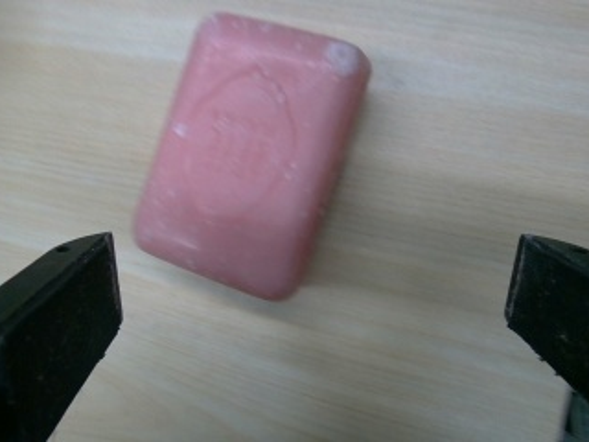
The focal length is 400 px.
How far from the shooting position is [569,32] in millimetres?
130

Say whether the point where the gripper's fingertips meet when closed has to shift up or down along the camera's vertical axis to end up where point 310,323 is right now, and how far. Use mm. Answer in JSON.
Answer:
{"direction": "down", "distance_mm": 29}

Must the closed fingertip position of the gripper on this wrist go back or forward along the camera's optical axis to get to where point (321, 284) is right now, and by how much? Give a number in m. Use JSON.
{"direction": "forward", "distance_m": 0.026}

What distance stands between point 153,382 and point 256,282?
0.223 feet

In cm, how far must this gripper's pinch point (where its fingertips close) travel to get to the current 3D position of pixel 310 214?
0.8

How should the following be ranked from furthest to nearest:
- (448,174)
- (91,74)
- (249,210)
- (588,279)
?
1. (91,74)
2. (448,174)
3. (249,210)
4. (588,279)

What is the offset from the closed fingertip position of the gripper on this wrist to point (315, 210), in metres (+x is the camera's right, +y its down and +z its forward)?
(0.002, -0.009, 0.001)

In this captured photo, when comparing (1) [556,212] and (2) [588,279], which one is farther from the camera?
(1) [556,212]

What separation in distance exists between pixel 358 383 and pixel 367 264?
1.59 inches

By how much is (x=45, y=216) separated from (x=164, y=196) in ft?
0.243

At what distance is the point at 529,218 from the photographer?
0.425 feet

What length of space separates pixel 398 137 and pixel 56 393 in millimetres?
118

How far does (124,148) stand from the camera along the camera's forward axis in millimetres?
152

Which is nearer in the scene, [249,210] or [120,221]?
[249,210]

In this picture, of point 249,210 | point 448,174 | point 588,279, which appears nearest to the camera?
point 588,279

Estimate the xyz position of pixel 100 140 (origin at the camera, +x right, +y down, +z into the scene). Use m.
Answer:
(-0.077, -0.032, 0.154)

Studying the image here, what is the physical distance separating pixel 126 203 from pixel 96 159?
2.2 centimetres

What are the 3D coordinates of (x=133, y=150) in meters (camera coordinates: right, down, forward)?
(-0.062, -0.027, 0.152)

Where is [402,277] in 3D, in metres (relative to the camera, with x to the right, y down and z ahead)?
(0.036, 0.019, 0.134)

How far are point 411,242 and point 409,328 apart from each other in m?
0.028

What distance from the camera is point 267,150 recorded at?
11.3cm

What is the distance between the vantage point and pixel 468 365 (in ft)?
0.427

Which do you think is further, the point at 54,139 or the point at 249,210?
the point at 54,139

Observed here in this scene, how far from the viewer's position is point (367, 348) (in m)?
0.135

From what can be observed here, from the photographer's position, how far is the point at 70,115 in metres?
0.157

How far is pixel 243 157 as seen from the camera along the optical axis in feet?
0.372

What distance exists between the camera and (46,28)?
0.525 ft
